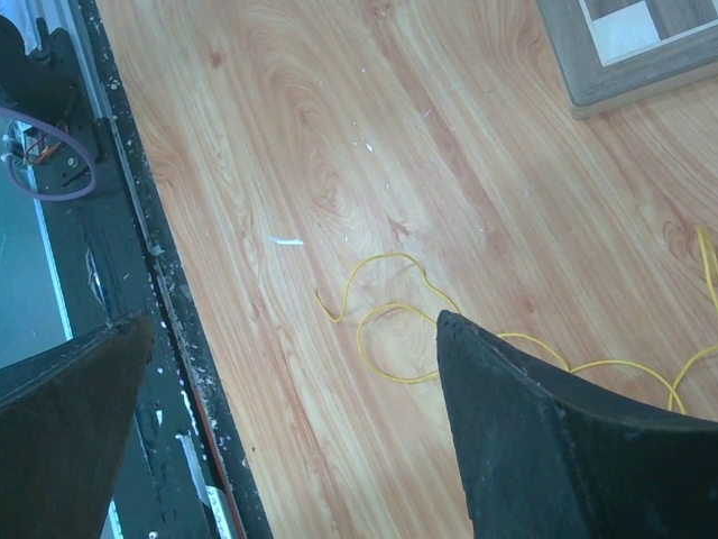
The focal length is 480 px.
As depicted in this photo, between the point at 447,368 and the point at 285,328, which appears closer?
the point at 447,368

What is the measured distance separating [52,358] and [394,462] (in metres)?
0.311

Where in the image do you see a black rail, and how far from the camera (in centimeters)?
[173, 337], 44.9 centimeters

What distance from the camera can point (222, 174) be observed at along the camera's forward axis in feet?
1.477

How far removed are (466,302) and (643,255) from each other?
0.115 metres

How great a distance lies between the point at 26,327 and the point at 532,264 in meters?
0.531

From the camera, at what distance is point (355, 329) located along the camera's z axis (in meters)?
0.389

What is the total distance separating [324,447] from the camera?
1.263 feet

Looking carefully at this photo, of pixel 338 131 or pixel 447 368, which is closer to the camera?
pixel 447 368

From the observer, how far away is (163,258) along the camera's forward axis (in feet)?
1.526

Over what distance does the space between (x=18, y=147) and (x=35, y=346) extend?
24.9 cm

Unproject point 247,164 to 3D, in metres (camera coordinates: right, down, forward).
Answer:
(-0.105, -0.098, 0.442)

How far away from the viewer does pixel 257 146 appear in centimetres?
44.1

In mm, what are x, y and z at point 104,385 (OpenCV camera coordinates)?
(-62, 28, 111)

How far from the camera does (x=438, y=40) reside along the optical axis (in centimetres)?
39.5

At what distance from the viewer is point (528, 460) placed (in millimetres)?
87

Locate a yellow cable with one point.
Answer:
(394, 256)

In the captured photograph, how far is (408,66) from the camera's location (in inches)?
15.76

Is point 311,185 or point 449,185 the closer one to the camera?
point 449,185
